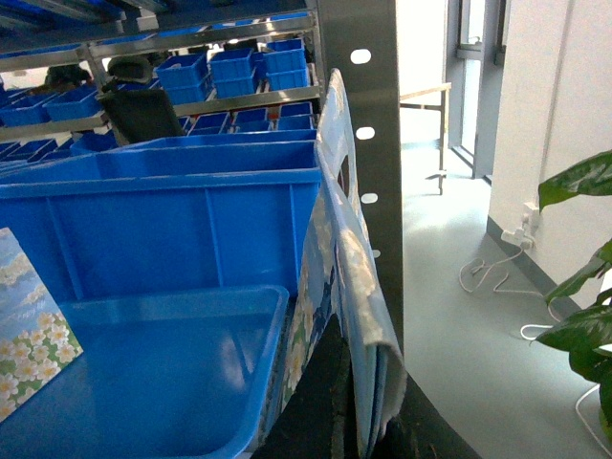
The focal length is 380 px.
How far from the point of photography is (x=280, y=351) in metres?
0.380

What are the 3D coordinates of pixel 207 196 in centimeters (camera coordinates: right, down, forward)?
(-12.5, -5.0, 45.1)

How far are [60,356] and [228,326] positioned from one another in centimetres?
17.8

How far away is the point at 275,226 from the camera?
46.9 centimetres

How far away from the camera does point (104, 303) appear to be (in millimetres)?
494

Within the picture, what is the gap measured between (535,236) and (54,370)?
1.806 meters

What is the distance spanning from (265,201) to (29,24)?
911 millimetres

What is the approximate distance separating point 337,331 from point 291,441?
0.096 feet

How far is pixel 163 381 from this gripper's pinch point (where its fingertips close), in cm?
34.3

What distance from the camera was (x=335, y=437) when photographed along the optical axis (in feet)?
0.204

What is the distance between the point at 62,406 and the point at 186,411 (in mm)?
124

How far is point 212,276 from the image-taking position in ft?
1.619

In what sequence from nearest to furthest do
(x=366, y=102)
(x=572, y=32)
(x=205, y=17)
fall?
(x=366, y=102), (x=205, y=17), (x=572, y=32)

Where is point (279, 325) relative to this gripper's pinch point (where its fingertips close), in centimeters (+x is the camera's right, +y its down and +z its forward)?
(-4.3, 6.8, 29.8)

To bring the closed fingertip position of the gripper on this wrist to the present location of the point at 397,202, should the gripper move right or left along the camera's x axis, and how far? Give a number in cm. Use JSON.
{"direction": "right", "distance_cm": 5.7}

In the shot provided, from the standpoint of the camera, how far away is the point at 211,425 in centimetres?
32.7

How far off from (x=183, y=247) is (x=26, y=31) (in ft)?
3.015

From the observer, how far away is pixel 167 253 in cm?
48.1

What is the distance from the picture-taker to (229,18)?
1.016 meters

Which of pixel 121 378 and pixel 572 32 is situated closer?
pixel 121 378

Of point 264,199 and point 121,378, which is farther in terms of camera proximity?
point 264,199

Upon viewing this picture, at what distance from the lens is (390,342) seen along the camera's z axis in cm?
6.4

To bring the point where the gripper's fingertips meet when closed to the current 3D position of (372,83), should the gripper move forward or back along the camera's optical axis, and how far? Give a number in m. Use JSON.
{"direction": "forward", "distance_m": 0.187}

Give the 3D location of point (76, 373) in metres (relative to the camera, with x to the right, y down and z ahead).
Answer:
(-0.250, 0.142, 0.400)

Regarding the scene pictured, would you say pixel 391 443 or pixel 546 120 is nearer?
pixel 391 443

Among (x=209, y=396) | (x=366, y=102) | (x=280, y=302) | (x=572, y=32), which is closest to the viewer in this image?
(x=366, y=102)

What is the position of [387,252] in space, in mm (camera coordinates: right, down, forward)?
(62, 12, 315)
